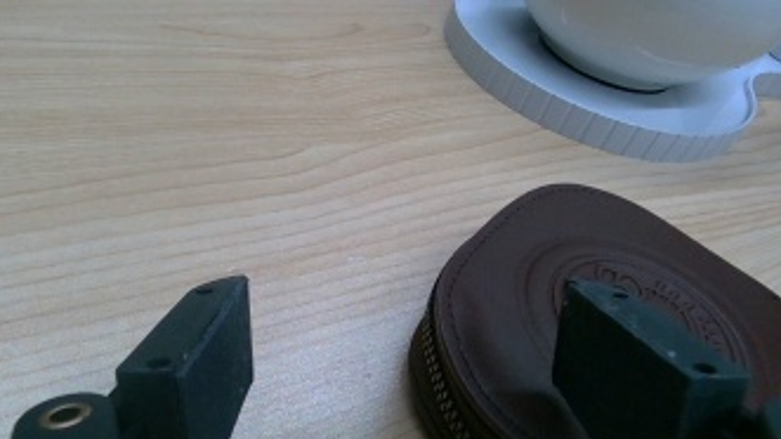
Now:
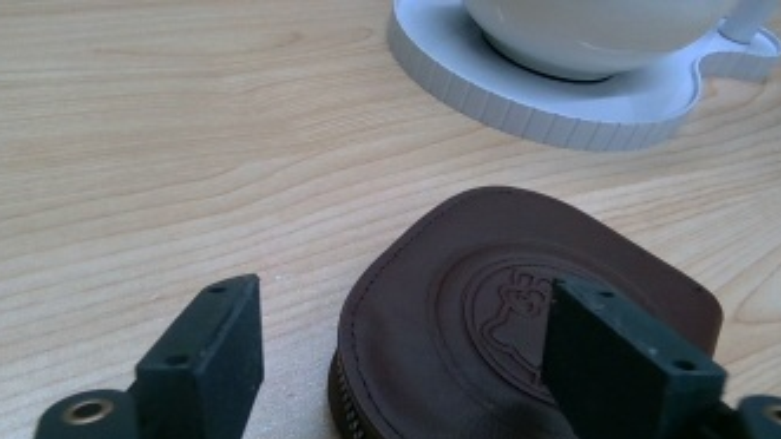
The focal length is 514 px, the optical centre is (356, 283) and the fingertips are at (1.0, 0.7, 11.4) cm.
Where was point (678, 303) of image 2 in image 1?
[753, 309]
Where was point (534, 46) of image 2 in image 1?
[595, 51]
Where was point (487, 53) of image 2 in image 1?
[546, 56]
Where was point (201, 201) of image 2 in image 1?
[272, 180]
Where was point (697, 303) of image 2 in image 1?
[771, 310]
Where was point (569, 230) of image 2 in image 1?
[646, 231]
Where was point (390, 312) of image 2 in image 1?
[483, 296]
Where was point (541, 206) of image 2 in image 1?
[616, 206]
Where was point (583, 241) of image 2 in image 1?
[660, 243]
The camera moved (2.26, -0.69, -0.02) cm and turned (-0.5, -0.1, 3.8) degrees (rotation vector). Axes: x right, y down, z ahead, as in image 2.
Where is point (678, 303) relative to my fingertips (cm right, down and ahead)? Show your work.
Same point in image 1: (753, 309)
Lens distortion: small
Corrected for the turn = (753, 309) rotated by (0.5, 0.1, -3.8) degrees = (755, 278)
Disparity in x = 755 - 678 = 77 px
Pixels from centre = 755 - 356 = 399 px
Depth = (focal length × move right - pixels from centre × move ahead) / disparity = (514 × 2.26 - 399 × (-0.02)) / 77 = (1161.64 - (-7.98)) / 77 = 1169.62 / 77 = 15.2 cm
Right of the camera = (x - centre x) × depth / focal length = (678 - 356) × 15.2 / 514 = 9.5 cm
Down from the camera = (y - centre y) × depth / focal length = (303 - 283) × 15.2 / 514 = 0.6 cm
Offset = (right, down, depth) - fingertips = (9.5, 0.6, 15.2) - (1.0, 0.7, 11.4) = (8.5, -0.1, 3.8) cm
Would the fingertips close on that exact spot? no
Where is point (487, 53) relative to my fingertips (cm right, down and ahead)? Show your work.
Same point in image 1: (546, 56)
Lens distortion: small
Corrected for the turn = (546, 56) rotated by (0.5, 0.1, -3.8) degrees = (532, 38)
Disparity in x = 532 - 487 = 45 px
Pixels from centre = 532 - 356 = 176 px
Depth = (focal length × move right - pixels from centre × move ahead) / disparity = (514 × 2.26 - 176 × (-0.02)) / 45 = (1161.64 - (-3.52)) / 45 = 1165.16 / 45 = 25.9 cm
Right of the camera ≈ 6.6 cm
Down from the camera ≈ -11.7 cm
Offset = (right, down, depth) - fingertips = (6.6, -11.7, 25.9) - (1.0, 0.7, 11.4) = (5.6, -12.4, 14.5) cm
Would the fingertips close on that exact spot? no
